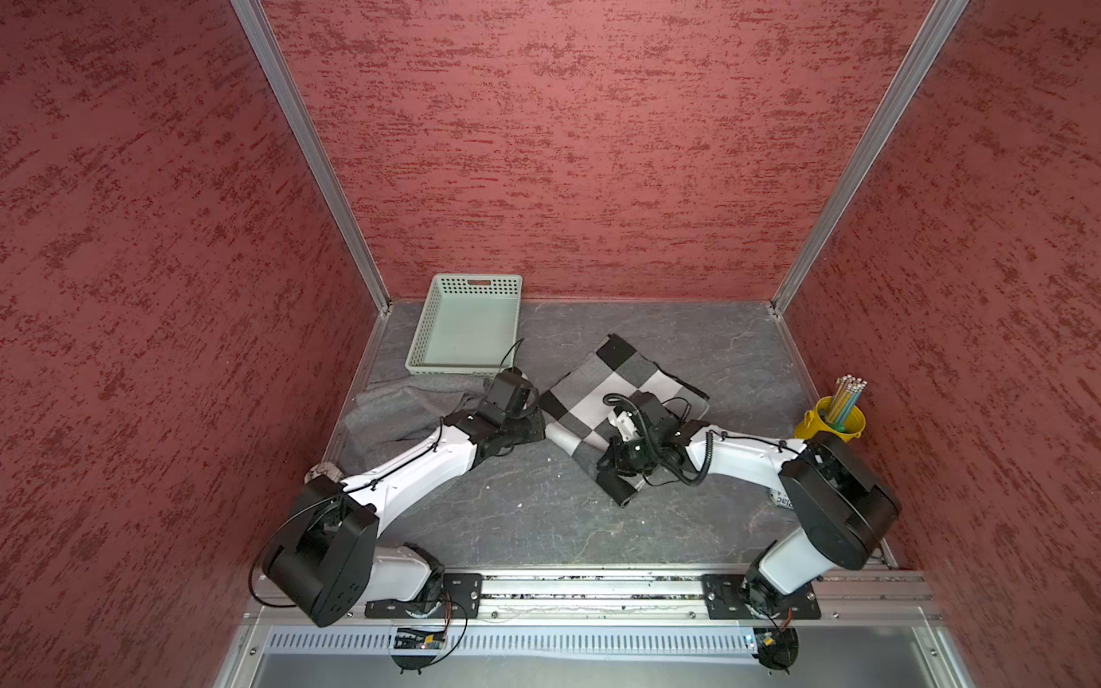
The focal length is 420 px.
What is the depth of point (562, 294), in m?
1.255
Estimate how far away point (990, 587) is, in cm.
65.7
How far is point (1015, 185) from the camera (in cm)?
62.0
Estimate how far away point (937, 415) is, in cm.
74.8
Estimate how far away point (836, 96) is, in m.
0.835
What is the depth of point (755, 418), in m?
1.000
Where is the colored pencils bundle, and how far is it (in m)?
(847, 390), 0.848 m
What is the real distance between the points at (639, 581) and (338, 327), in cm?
89.5
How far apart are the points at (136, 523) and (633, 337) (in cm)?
100.8
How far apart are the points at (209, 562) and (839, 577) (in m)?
1.100
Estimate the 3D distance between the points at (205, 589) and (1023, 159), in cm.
140.6
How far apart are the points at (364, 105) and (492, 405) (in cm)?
67.2
